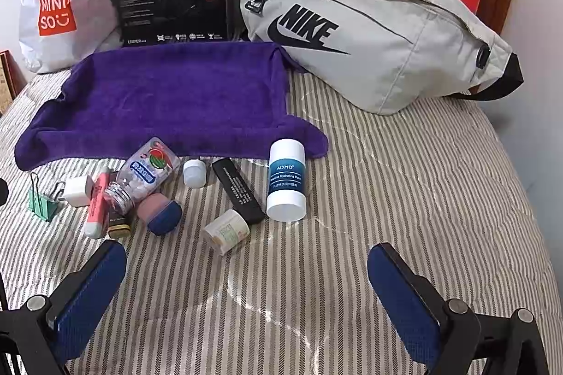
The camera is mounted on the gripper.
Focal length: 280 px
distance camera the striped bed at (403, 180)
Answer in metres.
0.287 m
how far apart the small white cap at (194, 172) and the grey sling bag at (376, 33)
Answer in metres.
0.261 m
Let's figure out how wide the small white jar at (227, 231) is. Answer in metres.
0.034 m
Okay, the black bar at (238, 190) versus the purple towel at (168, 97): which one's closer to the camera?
the black bar
